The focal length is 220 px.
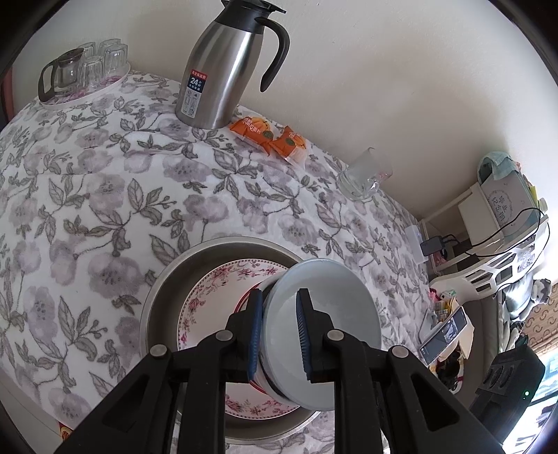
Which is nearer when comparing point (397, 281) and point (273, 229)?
point (273, 229)

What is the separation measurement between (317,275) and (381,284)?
31.6 centimetres

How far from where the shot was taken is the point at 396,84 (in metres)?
0.35

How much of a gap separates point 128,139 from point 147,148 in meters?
0.05

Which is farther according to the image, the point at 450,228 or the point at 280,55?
the point at 450,228

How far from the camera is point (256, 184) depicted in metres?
0.36

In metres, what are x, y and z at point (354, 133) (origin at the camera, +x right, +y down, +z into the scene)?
(0.203, -0.283, 0.494)

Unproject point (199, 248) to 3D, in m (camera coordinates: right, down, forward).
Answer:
(-0.082, 0.008, 0.213)

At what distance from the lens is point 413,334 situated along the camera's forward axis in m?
0.40

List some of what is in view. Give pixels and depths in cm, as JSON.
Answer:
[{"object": "floral tablecloth", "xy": [105, 182], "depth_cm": 22.9}]

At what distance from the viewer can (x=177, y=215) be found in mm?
271

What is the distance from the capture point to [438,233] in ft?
2.35

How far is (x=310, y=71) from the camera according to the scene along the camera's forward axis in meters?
0.37

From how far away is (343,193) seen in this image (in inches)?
18.44

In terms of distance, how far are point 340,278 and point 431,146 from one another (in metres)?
0.58

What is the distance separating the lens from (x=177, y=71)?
0.38 meters

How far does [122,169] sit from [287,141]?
1.004 ft

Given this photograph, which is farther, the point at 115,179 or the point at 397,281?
the point at 397,281
